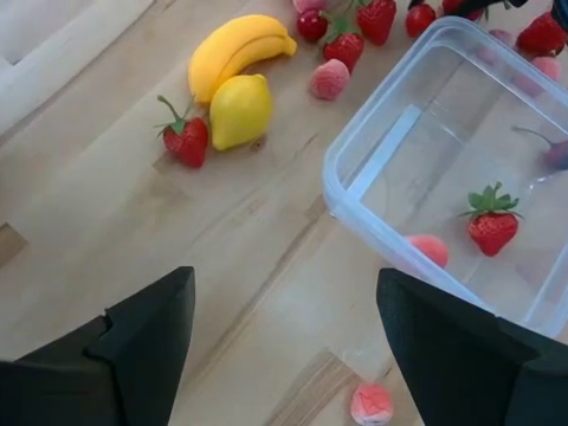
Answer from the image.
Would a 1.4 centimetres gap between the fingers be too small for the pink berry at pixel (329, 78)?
Yes

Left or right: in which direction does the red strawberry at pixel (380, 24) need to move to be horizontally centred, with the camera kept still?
Left

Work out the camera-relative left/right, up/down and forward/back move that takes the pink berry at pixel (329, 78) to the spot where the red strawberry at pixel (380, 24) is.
4.7 centimetres to the right / 5.4 centimetres up / 2.2 centimetres forward

